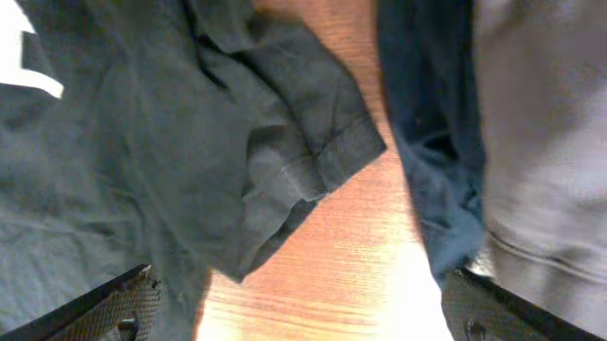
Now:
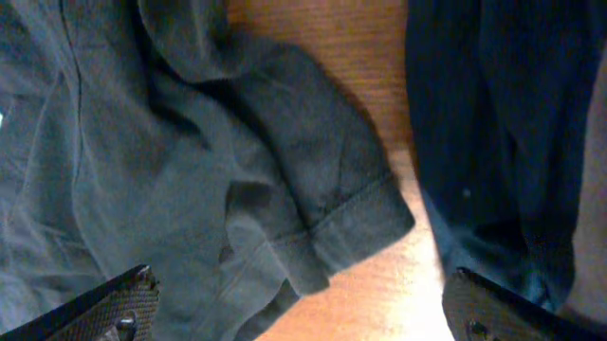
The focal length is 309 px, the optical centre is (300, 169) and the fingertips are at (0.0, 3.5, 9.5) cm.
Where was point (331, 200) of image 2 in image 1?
[327, 136]
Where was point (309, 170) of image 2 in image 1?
[311, 115]
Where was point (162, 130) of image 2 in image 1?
[206, 87]
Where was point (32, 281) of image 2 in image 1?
[80, 228]
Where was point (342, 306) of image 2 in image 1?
[336, 225]
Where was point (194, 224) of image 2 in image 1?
[224, 163]
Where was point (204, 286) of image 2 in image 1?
[231, 213]
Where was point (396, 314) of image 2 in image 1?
[377, 228]
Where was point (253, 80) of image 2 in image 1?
[270, 52]
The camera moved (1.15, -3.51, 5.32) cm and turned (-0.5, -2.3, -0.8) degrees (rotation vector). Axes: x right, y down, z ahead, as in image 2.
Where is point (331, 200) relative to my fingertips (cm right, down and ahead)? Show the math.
Same point in image 1: (327, 136)
Lens distortion: small
Without the rotation = (327, 136) rotated by (0.5, 2.3, 0.8) degrees = (340, 134)
Disparity in y = 134 - 200 = -66 px
Pixels from centre = 134 - 169 = -35 px
Depth = (focal length * move down - pixels from centre * move ahead) / disparity = (309 * (-3.51) - (-35) * 5.32) / (-66) = (-1084.59 - (-186.2)) / (-66) = -898.39 / (-66) = 13.6 cm
Right of the camera = (x - centre x) * depth / focal length = (331 - 300) * 13.6 / 309 = 1.4 cm
Down from the camera = (y - centre y) * depth / focal length = (200 - 169) * 13.6 / 309 = 1.4 cm
From the fingertips = (right, down, depth) - fingertips = (1.4, 1.4, 13.6) - (0.0, 3.5, 9.5) = (1.4, -2.1, 4.1) cm
Would the fingertips close on that exact spot? no
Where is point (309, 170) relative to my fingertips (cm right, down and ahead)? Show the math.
Same point in image 1: (311, 115)
Lens distortion: small
Without the rotation = (311, 115) rotated by (0.5, 2.3, 0.8) degrees = (324, 112)
Disparity in y = 112 - 170 = -58 px
Pixels from centre = 112 - 169 = -57 px
Depth = (focal length * move down - pixels from centre * move ahead) / disparity = (309 * (-3.51) - (-57) * 5.32) / (-58) = (-1084.59 - (-303.24)) / (-58) = -781.35 / (-58) = 13.5 cm
Right of the camera = (x - centre x) * depth / focal length = (309 - 300) * 13.5 / 309 = 0.4 cm
Down from the camera = (y - centre y) * depth / focal length = (170 - 169) * 13.5 / 309 = 0.0 cm
From the fingertips = (right, down, depth) - fingertips = (0.4, 0.0, 13.5) - (0.0, 3.5, 9.5) = (0.4, -3.5, 4.0) cm
Would the fingertips close on that exact spot? no
